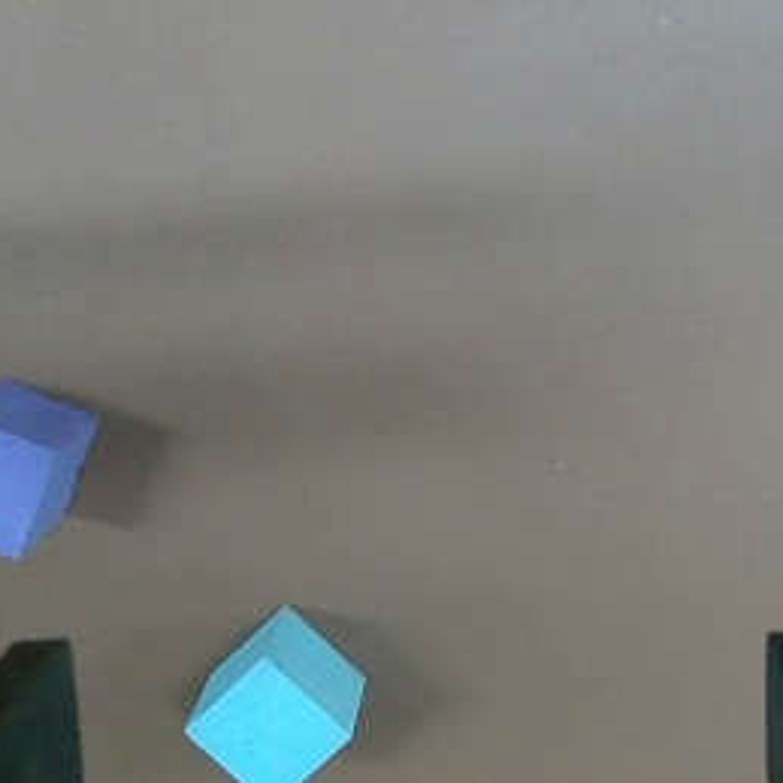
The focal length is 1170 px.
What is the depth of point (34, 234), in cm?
60.3
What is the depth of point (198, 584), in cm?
62.9
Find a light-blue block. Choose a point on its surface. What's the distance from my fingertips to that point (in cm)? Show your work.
Where the fingertips would meet: at (425, 648), depth ≈ 16.4 cm
Light-blue block: at (276, 714), depth ≈ 57.6 cm
Forward = object depth - fingertip depth = 57.6 - 16.4 = 41.2 cm
Right of the fingertips ≈ -10.1 cm
Down from the fingertips ≈ 18.4 cm
Distance = √(forward² + right² + down²) = √(41.2² + (-10.1)² + 18.4²) = 46.2 cm
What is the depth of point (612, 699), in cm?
63.2
